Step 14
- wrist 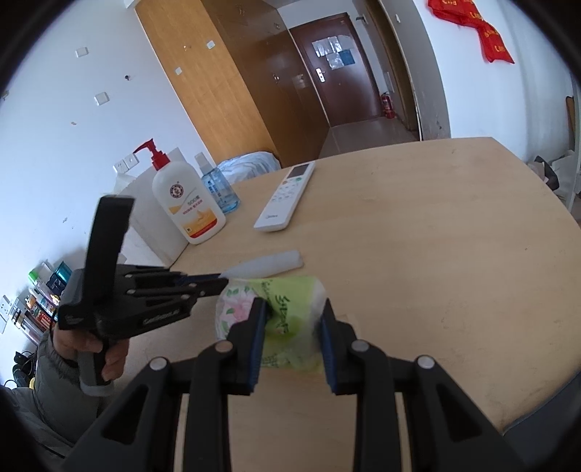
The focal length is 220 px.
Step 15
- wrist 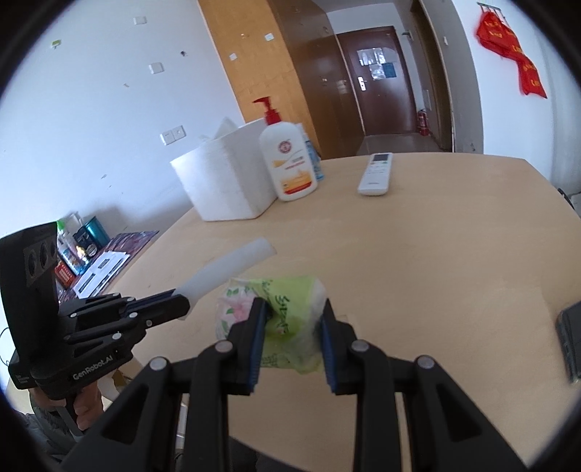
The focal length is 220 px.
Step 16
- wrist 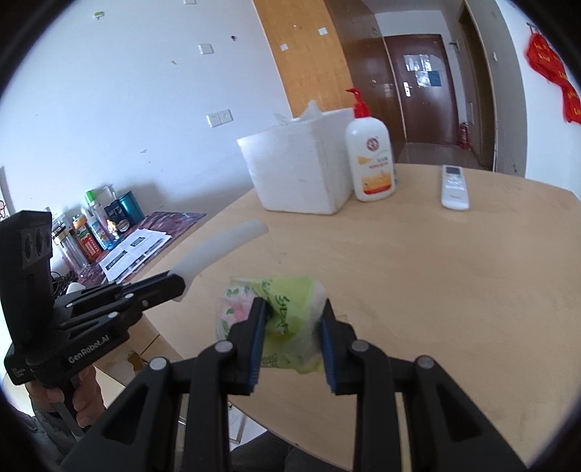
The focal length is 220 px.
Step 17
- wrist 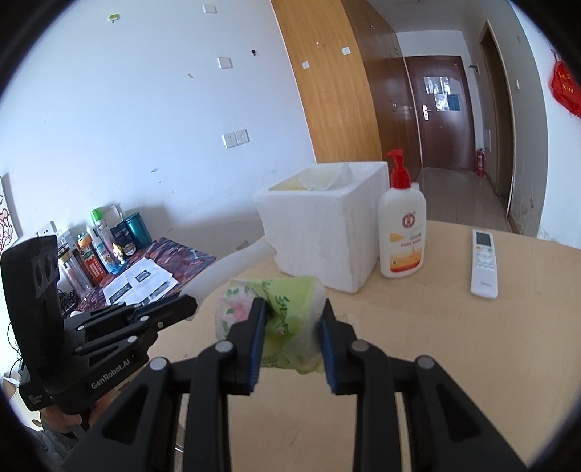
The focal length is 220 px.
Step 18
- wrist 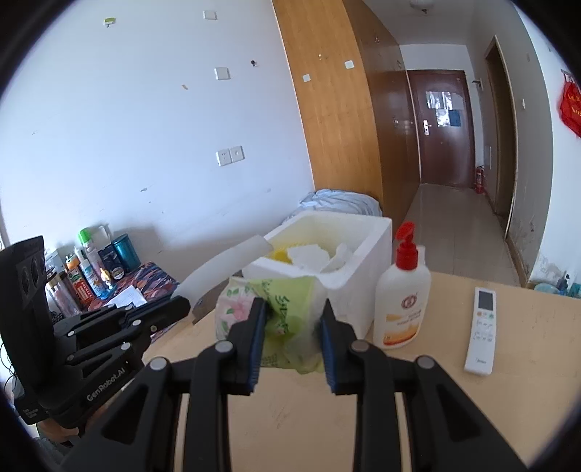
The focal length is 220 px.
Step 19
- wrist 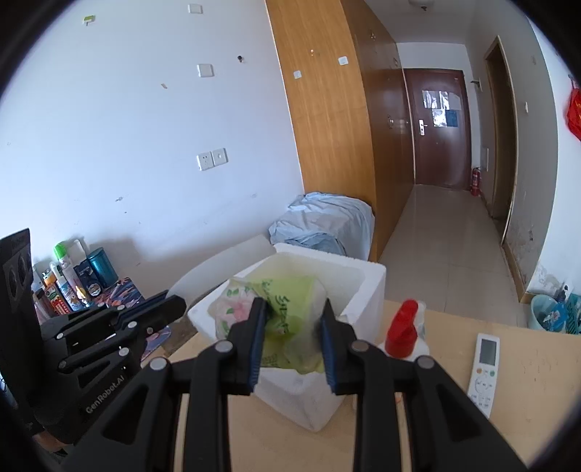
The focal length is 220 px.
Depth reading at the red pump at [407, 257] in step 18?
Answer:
9.0 in
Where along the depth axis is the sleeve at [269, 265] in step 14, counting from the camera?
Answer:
9.7 in
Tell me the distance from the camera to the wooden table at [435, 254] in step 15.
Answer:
8.1 in
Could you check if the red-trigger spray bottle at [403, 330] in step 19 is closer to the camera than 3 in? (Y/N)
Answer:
N
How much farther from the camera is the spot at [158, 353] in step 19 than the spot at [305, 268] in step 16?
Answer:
3.9 in
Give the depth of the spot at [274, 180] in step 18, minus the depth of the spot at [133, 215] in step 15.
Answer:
19.2 in
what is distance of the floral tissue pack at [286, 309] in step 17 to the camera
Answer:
4.1 in
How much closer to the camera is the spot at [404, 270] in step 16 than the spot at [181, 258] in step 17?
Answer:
14.6 in
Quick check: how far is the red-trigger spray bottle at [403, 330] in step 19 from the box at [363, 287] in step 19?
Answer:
3.0 in
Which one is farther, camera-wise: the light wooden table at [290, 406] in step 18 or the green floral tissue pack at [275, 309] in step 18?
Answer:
The light wooden table
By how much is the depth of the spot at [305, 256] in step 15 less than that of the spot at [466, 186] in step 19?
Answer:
97.2 in
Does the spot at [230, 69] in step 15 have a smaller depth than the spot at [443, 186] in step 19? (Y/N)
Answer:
Y
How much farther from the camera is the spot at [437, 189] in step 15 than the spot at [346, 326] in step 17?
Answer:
8.1 in
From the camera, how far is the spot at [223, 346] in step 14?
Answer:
3.1 in
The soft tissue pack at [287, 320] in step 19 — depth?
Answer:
4.1 in
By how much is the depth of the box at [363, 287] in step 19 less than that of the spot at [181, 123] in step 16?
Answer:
29.0 in
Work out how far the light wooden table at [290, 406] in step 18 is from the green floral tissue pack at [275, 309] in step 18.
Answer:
9.2 in
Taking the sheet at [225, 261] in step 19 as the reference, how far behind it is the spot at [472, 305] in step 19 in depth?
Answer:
35.2 in
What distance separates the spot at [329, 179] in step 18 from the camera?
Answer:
67.5 in
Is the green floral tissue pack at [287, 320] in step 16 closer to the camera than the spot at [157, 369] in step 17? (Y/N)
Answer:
N
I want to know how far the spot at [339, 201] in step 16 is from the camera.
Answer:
14.5 in
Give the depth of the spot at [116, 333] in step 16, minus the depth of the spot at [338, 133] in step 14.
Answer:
-116.5 in
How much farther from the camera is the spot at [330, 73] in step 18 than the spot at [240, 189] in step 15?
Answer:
33.3 in
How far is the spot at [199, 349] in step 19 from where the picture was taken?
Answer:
14.9 in
